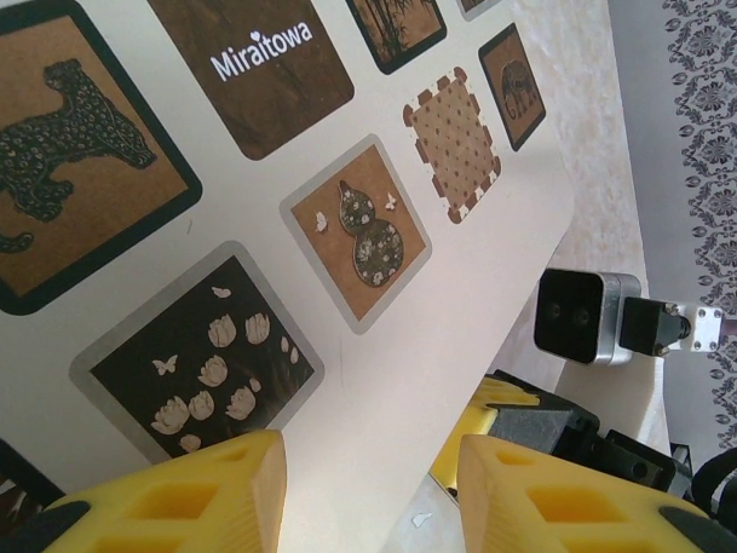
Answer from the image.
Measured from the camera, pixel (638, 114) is 578 mm away.
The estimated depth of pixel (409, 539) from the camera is 247 mm.
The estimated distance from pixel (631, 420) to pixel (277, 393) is 168 mm.
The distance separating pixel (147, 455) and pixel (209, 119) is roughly 63 mm.
